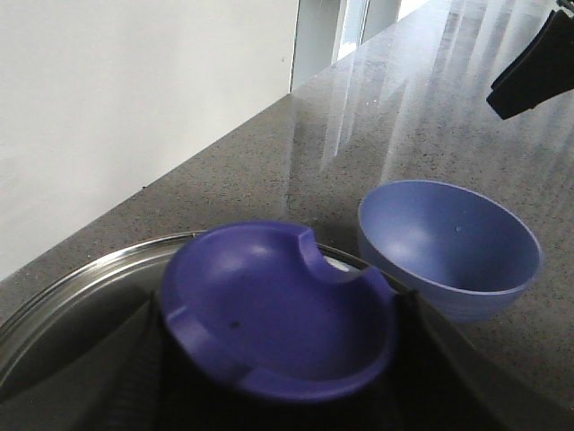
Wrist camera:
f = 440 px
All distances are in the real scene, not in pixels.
Euclidean the point at (251, 408)–the point at (60, 367): 8.9cm
measured depth of the point at (32, 206): 36.5cm
true distance the point at (403, 387) to the point at (32, 206): 35.4cm
the point at (126, 153) range from camera: 44.4cm
the point at (251, 408) range from camera: 9.8cm
the point at (60, 367) range from camera: 15.2cm
